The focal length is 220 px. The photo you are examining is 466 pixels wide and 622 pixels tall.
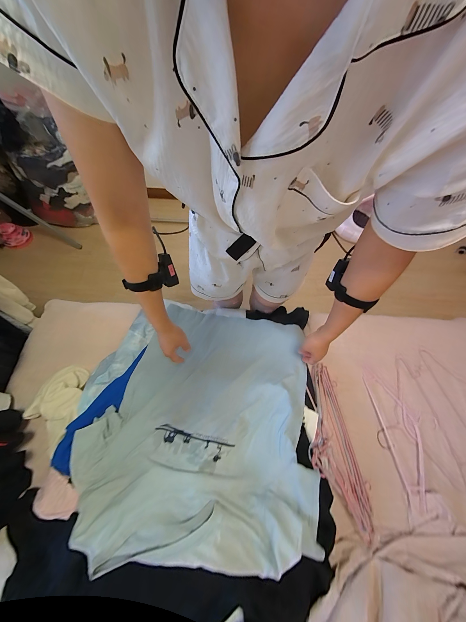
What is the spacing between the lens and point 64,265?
166.3 centimetres

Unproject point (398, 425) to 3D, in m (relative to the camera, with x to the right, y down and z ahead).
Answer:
(0.533, 0.368, 0.710)

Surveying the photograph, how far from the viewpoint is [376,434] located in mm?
708

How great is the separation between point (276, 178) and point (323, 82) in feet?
0.267

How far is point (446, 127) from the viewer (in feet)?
0.527

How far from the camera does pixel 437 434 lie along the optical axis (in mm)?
701

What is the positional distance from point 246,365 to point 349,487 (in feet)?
1.476

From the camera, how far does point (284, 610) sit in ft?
1.504

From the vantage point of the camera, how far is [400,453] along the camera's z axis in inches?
26.56

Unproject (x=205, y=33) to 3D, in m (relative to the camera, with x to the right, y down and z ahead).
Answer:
(-0.018, -0.180, 0.143)

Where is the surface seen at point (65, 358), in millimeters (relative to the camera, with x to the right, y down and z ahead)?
(-570, 163, 752)

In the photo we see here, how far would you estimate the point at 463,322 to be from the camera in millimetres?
887

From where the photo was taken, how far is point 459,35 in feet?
0.431

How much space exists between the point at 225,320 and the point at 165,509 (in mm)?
532

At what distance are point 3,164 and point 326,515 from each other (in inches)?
93.92

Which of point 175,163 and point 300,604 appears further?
point 300,604

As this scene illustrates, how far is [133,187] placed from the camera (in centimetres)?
29.3

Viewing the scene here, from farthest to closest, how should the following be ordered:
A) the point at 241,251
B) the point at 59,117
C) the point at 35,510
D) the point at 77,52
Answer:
the point at 35,510
the point at 241,251
the point at 59,117
the point at 77,52

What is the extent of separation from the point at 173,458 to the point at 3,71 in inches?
79.32

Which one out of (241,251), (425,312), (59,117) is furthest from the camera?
(425,312)

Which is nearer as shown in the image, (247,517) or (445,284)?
(247,517)

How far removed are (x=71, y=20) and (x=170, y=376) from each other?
0.639 metres

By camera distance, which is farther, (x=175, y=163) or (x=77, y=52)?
(x=175, y=163)
